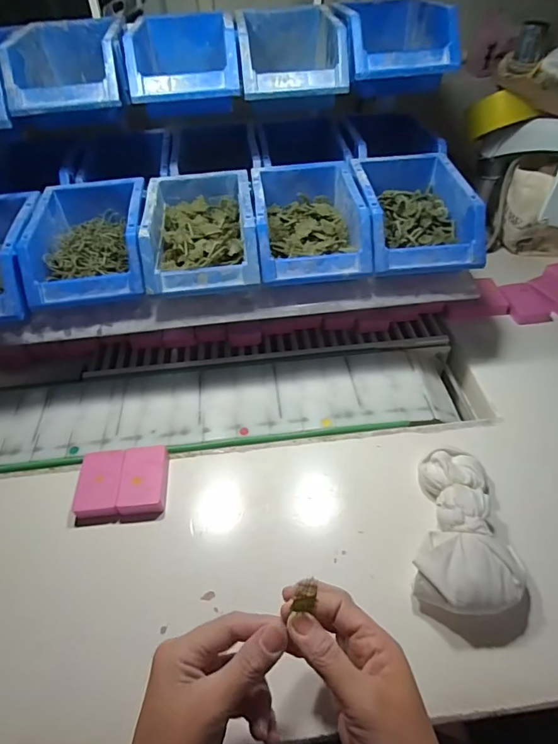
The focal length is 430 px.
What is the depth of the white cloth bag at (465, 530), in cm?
39.9
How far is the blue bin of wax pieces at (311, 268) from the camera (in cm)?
51.7
